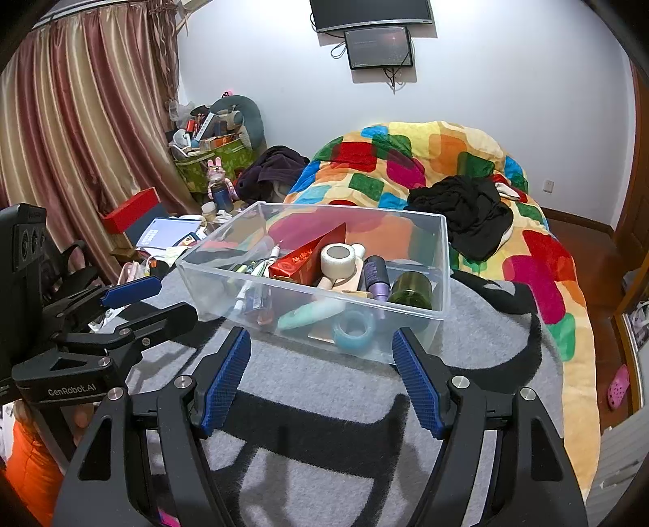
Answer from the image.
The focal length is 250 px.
distance from the surface at (435, 119) to the surface at (369, 271) is roughly 1.570 metres
From where the picture was taken, the surface at (369, 271) is about 0.264 metres away.
The z-distance from the camera to the surface at (282, 148) is 1.078 metres.
The surface at (268, 364) sits 0.212 metres from the camera.
